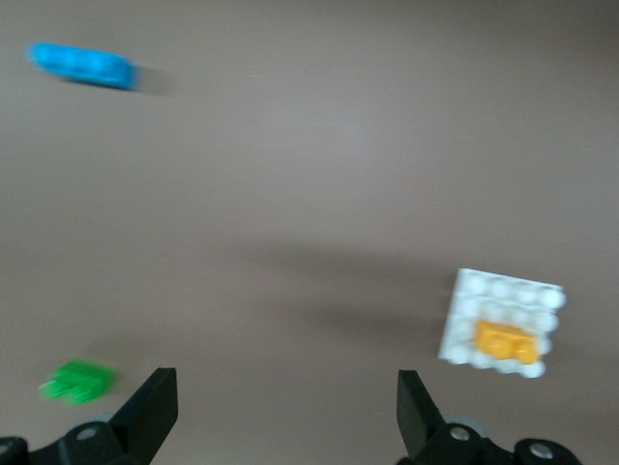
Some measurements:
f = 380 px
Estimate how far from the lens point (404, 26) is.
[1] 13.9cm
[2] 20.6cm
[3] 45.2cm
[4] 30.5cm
[3]
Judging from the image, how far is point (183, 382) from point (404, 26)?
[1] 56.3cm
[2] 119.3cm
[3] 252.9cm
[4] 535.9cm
[1]
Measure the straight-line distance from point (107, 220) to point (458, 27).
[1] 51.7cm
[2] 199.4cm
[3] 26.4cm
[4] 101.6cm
[1]
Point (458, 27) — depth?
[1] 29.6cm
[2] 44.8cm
[2]
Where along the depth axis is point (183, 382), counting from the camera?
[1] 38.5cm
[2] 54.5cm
[2]
